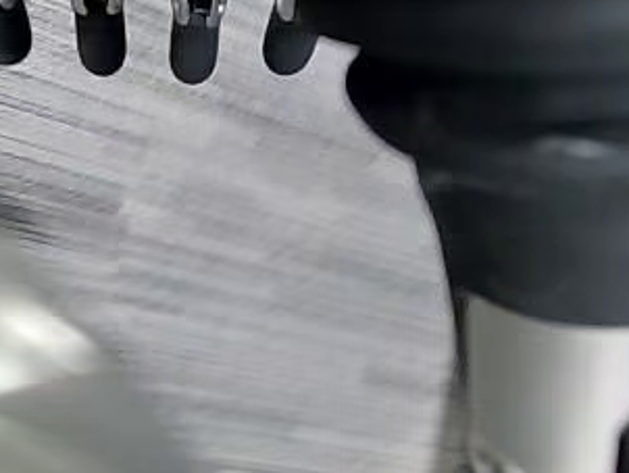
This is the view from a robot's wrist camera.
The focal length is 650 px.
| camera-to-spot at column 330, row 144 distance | 677 mm |
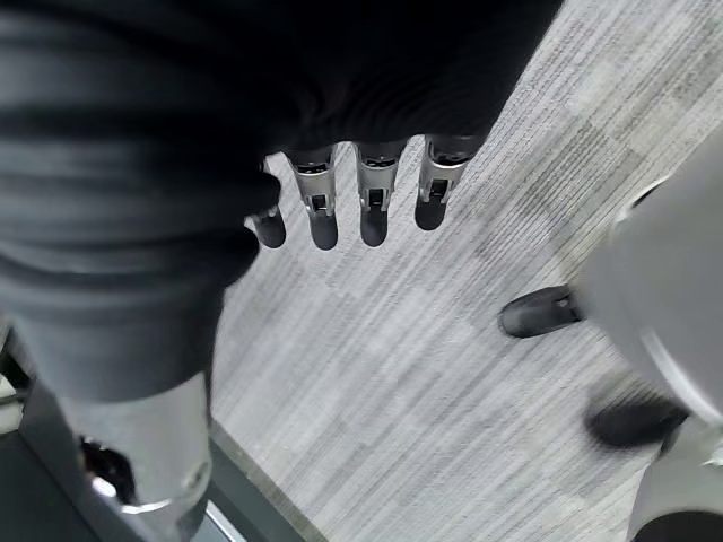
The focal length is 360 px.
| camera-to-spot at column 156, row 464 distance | 74 mm |
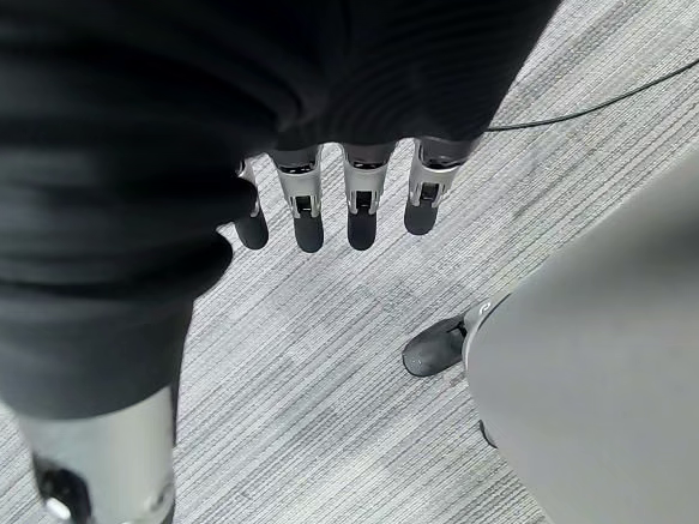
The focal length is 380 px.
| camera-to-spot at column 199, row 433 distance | 603 mm |
